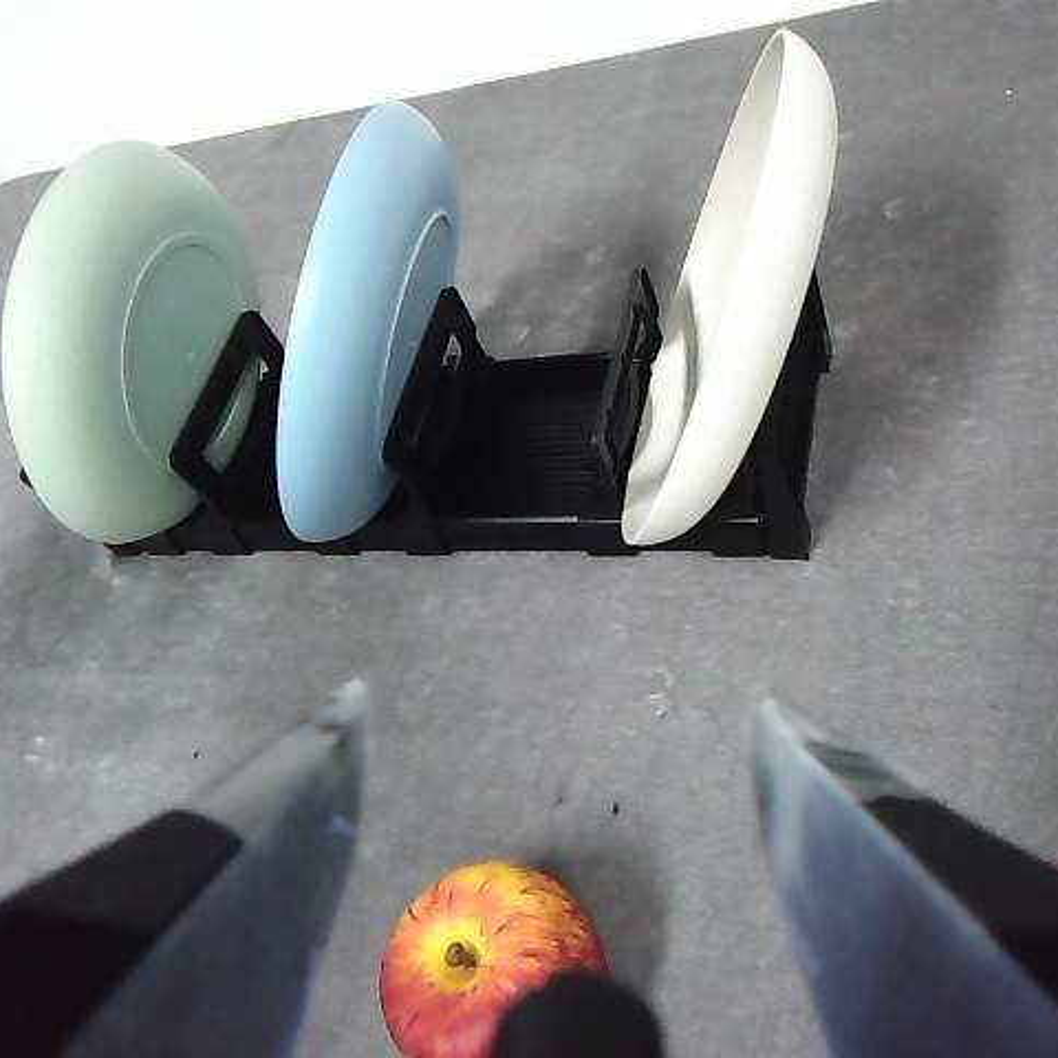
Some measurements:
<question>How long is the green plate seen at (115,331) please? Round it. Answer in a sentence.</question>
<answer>The longest visible dimension of the green plate seen at (115,331) is 18 cm.</answer>
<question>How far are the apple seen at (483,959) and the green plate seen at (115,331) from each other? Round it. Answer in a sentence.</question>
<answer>The segment joining the apple seen at (483,959) and the green plate seen at (115,331) has a length of 30 cm.</answer>
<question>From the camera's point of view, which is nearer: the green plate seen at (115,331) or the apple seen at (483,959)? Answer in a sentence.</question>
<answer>Between the green plate seen at (115,331) and the apple seen at (483,959), the one that comes first in depth is the apple.</answer>
